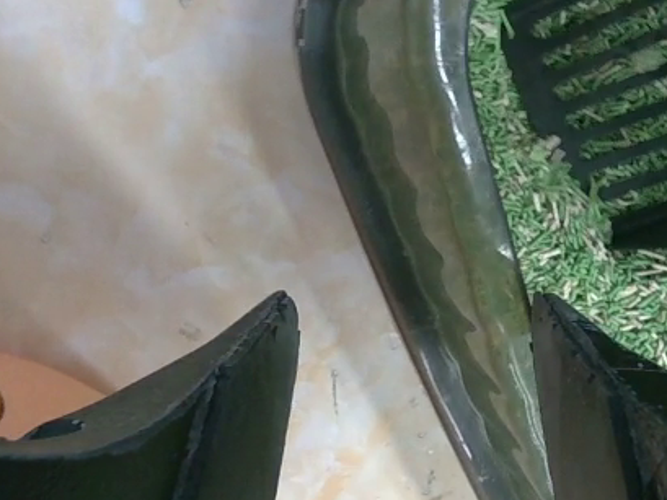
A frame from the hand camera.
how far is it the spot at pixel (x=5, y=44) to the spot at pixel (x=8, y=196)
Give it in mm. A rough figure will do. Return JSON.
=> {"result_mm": 53}
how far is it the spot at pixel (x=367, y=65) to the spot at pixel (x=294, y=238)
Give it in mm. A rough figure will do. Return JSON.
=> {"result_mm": 113}
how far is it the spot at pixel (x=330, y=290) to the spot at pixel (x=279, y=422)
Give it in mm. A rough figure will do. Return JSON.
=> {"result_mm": 115}
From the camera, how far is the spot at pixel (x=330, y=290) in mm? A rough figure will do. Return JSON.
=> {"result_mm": 248}
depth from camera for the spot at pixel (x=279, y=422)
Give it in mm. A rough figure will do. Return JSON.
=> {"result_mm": 135}
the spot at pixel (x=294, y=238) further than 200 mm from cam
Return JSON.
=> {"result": true}
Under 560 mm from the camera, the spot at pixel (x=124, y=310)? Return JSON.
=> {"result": true}
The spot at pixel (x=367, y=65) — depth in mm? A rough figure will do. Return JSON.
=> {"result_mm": 140}
